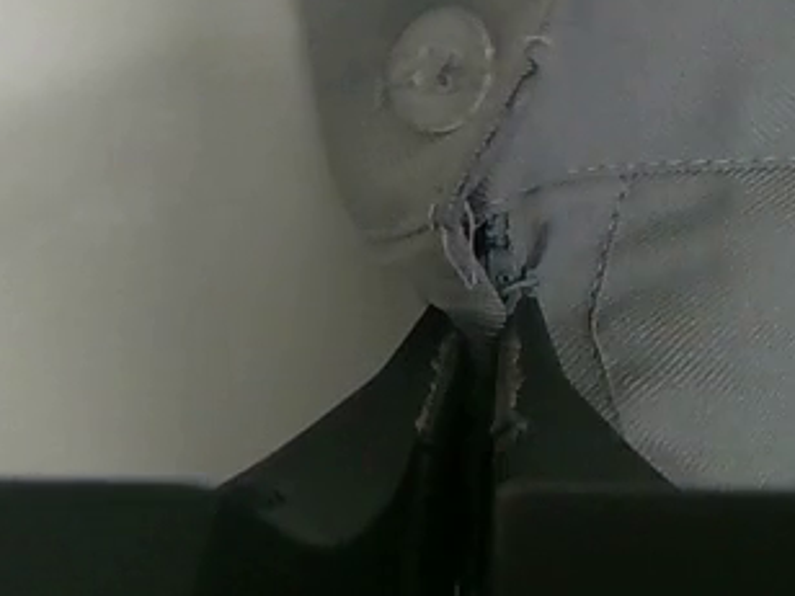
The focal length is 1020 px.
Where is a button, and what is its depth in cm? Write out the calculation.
Position in the image: (442, 52)
Endpoints: (441, 9), (441, 132)
Apparent size = 132 - 9 = 123 px
True size ≈ 1.7 cm
Depth = focal length * true size / apparent size = 1020 * 1.7 / 123 = 14.1 cm
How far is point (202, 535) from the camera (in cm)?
3.3
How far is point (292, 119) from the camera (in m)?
0.138
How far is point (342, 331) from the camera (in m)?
0.145
